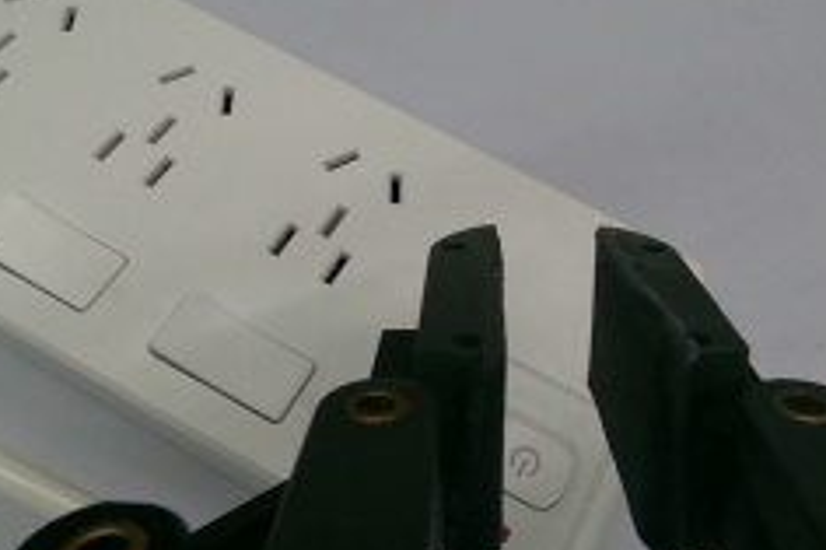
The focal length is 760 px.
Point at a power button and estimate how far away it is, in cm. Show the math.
Pixel: (537, 457)
Endpoints: (539, 429), (539, 509)
Size in the image = 509 - 429 = 80 px
Actual size ≈ 1.5 cm
Distance from the camera = focal length × actual size / size in the image = 760 × 1.5 / 80 = 14.2 cm
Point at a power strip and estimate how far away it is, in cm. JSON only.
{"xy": [152, 194], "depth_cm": 15.9}
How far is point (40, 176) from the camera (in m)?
0.157
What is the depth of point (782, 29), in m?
0.237
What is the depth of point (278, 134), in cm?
16.9
